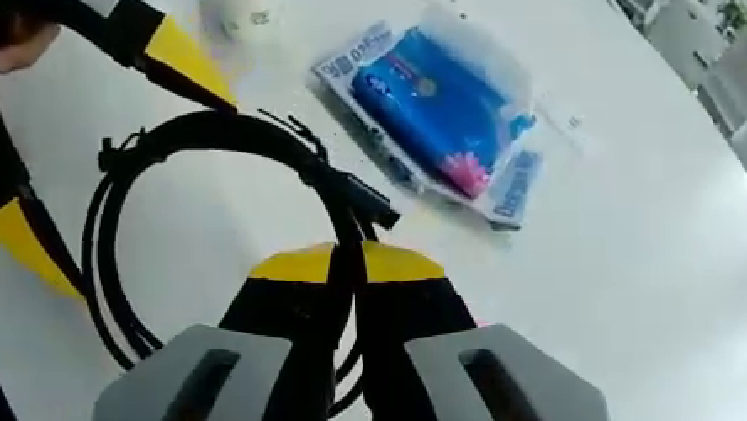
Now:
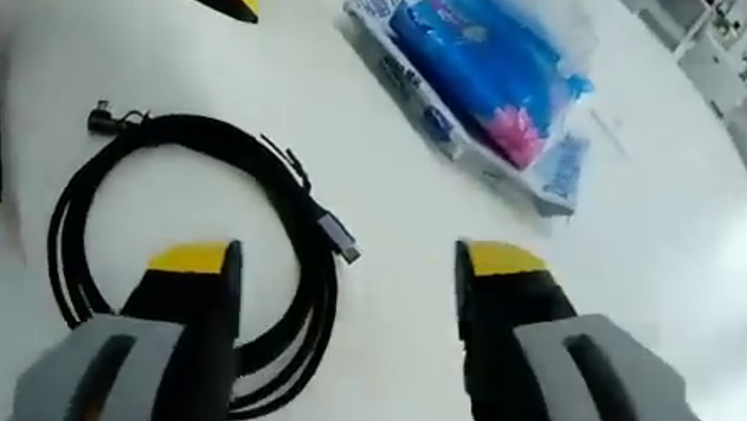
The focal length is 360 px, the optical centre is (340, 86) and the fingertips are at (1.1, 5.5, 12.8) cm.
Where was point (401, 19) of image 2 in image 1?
[361, 83]
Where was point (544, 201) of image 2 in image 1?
[493, 221]
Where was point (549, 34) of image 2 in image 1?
[492, 81]
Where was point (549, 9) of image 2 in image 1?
[490, 61]
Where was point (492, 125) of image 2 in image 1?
[445, 168]
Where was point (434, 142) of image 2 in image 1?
[400, 180]
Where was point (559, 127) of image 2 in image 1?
[504, 161]
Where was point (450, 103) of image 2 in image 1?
[409, 151]
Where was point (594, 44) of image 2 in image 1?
[534, 83]
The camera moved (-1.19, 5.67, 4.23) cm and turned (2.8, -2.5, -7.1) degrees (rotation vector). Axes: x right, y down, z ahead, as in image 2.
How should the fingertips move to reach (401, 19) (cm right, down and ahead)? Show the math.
Same point in image 1: (361, 83)
Lens distortion: small
With the camera's turn undone = (361, 83) rotated by (-2.8, 2.5, 7.1) degrees = (376, 104)
Parallax in y = 104 − 19 = 85 px
Pixels from centre = 104 − 86 = 18 px
Depth = (focal length × move down − pixels from centre × move ahead) / parallax = (360 × 5.67 − 18 × 4.23) / 85 = (2041.2 − 76.14) / 85 = 1965.06 / 85 = 23.1 cm
Right of the camera = (x − centre x) × depth / focal length = (401 − 340) × 23.1 / 360 = 3.9 cm
Down from the camera = (y − centre y) × depth / focal length = (19 − 86) × 23.1 / 360 = -4.3 cm
From the fingertips = (right, down, depth) − fingertips = (3.9, -4.3, 23.1) − (1.1, 5.5, 12.8) = (2.8, -9.8, 10.3) cm
Is that point where the fingertips would close? no
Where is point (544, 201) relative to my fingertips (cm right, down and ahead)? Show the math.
Same point in image 1: (493, 221)
Lens distortion: too large to triangulate
Depth ≈ 18.2 cm
Right of the camera ≈ 12.2 cm
Down from the camera ≈ 6.9 cm
From the fingertips = (right, down, depth) − fingertips = (12.2, 6.9, 18.2) − (1.1, 5.5, 12.8) = (11.1, 1.4, 5.4) cm
Is that point where the fingertips would close? no
